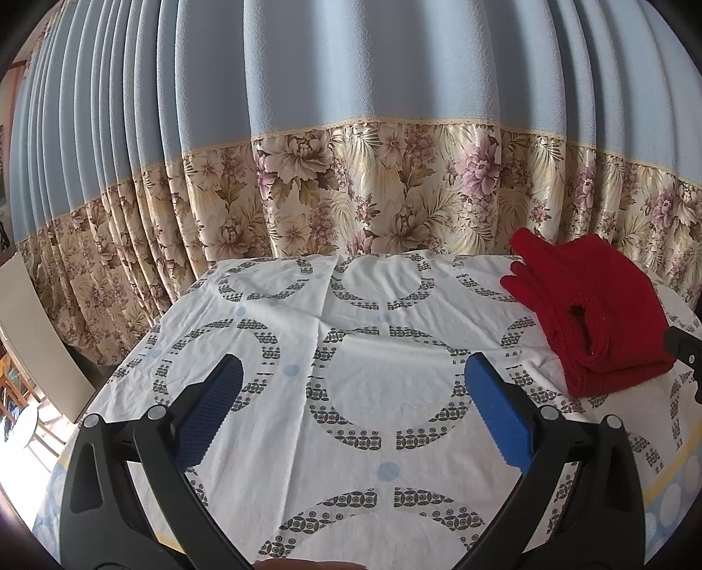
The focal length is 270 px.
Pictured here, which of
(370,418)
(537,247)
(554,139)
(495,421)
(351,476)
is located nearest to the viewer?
(495,421)

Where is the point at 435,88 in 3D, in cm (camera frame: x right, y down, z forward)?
(17.7, -40.6, 44.8)

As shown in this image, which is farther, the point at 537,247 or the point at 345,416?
the point at 537,247

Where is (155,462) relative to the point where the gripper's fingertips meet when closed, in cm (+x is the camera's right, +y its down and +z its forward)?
(-4.7, 0.9, -9.0)

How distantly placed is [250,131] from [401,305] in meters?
0.55

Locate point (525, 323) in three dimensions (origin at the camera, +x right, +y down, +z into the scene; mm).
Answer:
(220, 54, 290)

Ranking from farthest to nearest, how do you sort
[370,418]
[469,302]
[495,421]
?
[469,302] → [370,418] → [495,421]

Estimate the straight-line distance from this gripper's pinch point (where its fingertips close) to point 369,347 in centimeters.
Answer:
15.9

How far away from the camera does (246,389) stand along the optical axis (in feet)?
0.81

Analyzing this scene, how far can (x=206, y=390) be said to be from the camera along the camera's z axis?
74 mm

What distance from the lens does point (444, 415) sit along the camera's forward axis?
204mm

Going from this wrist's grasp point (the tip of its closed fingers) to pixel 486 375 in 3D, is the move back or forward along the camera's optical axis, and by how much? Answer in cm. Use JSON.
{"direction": "back", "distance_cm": 4.8}

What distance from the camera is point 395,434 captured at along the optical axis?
19.6cm

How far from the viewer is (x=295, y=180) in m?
0.60

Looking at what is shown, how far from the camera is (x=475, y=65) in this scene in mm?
353

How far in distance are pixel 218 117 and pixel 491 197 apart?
0.64m

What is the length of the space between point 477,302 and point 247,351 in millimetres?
301

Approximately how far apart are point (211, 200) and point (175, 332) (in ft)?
1.25

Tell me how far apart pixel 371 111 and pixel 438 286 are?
34.5 centimetres

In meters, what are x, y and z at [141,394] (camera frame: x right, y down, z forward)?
(-0.248, 0.134, 0.228)

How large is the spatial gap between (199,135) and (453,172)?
1.914ft

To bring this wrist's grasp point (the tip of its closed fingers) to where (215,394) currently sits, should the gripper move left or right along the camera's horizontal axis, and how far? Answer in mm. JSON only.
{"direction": "left", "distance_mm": 46}

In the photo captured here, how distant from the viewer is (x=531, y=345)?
25.5cm

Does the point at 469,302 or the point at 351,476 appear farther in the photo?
the point at 469,302

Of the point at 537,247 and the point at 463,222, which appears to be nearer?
the point at 537,247

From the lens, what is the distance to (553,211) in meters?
0.46

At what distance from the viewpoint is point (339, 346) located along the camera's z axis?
0.29 m
